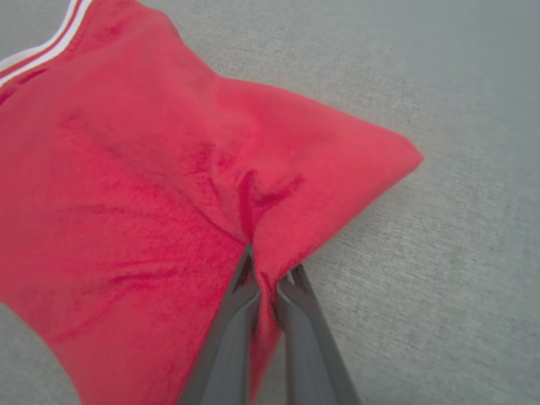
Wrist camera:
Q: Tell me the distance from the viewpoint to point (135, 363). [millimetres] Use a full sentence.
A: The z-distance from the camera to point (135, 363) is 104 millimetres.
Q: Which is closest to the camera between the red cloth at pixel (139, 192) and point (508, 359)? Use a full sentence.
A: Between point (508, 359) and the red cloth at pixel (139, 192), the nearer to the camera turns out to be point (508, 359).
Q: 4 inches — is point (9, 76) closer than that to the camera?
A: No
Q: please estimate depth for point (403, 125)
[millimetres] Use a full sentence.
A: The z-distance from the camera to point (403, 125) is 142 millimetres.
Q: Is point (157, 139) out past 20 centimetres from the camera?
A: No
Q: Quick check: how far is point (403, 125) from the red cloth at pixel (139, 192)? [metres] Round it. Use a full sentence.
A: Point (403, 125) and the red cloth at pixel (139, 192) are 0.13 metres apart.
